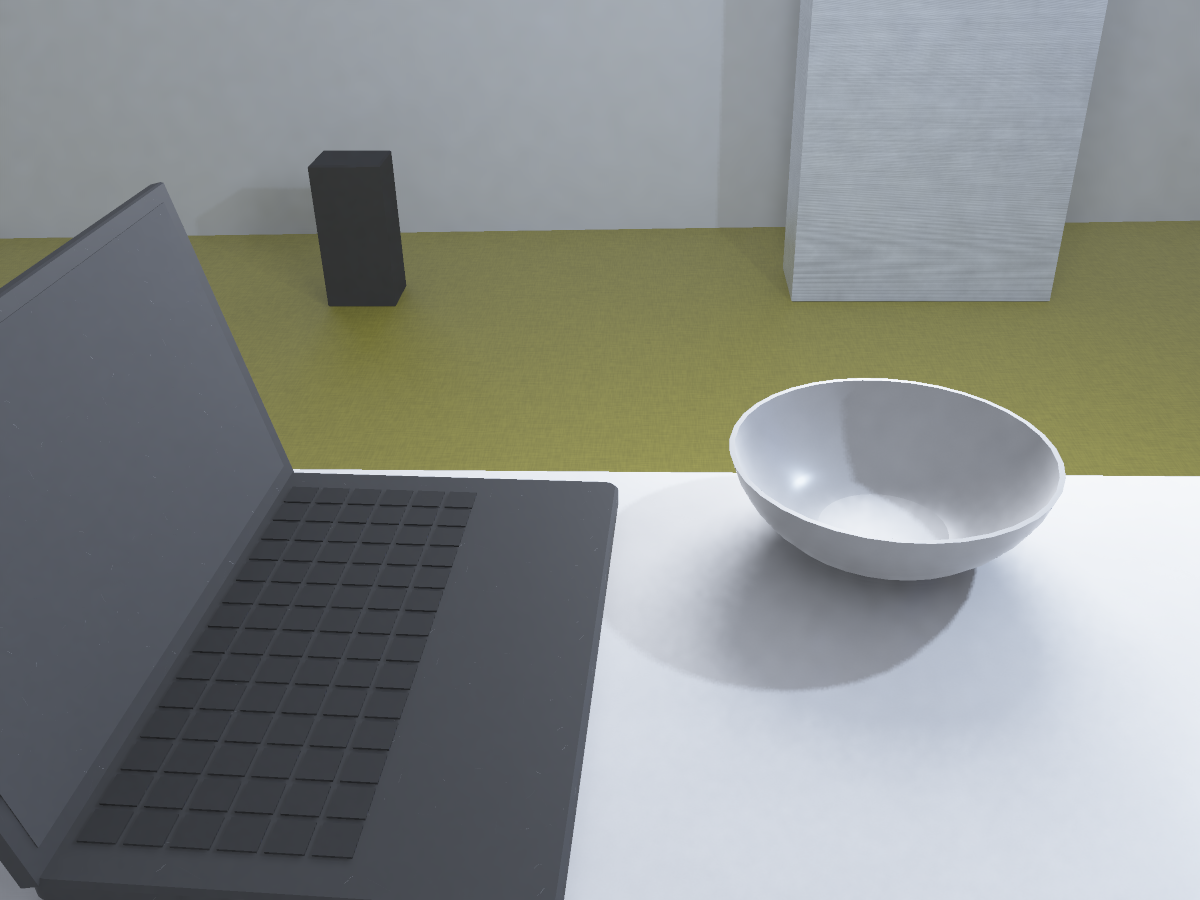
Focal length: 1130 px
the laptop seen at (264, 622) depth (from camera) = 56 centimetres.
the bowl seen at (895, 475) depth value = 68 centimetres.
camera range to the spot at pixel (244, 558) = 61 centimetres.
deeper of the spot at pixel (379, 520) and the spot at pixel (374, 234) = The spot at pixel (374, 234).
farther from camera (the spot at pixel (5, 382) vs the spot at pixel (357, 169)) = The spot at pixel (357, 169).
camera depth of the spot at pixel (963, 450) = 66 centimetres.
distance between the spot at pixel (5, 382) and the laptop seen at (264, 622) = 17 centimetres.
